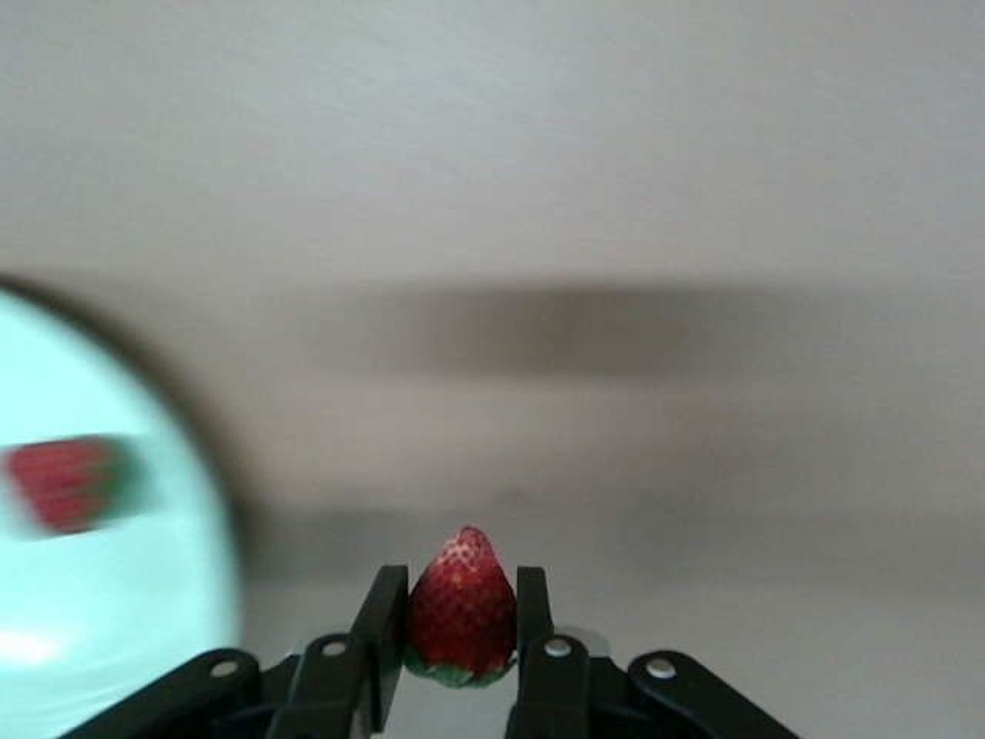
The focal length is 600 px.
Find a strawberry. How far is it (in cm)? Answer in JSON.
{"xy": [464, 601], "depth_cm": 14.5}
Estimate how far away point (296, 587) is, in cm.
22.2
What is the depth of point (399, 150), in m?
0.176
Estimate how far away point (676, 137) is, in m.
0.172
